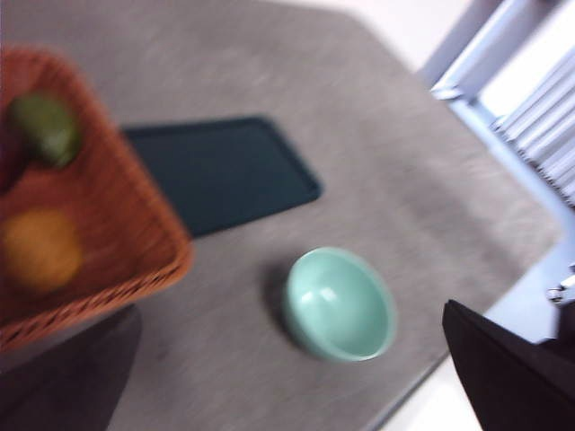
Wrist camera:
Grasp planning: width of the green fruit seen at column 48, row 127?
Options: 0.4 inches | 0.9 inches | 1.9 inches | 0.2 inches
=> 1.9 inches
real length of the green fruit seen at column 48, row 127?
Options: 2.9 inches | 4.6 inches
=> 2.9 inches
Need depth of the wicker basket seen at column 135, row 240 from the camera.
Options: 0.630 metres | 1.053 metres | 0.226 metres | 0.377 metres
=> 0.377 metres
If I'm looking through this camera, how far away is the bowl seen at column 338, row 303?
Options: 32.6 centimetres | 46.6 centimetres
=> 46.6 centimetres
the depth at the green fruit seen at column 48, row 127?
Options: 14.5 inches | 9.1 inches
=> 14.5 inches
